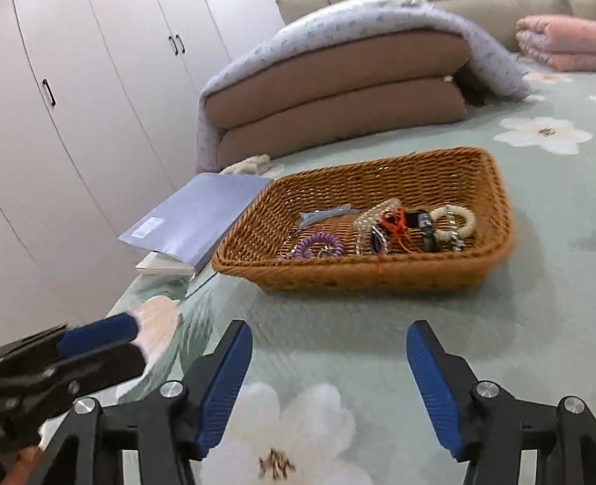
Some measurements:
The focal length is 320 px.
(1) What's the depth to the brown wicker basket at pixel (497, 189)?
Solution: 24.2cm
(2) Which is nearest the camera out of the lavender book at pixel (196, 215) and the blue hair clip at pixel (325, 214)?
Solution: the blue hair clip
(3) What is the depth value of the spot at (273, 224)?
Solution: 41.0cm
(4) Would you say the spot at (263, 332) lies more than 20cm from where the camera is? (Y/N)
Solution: Y
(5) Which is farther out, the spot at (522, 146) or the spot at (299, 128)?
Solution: the spot at (299, 128)
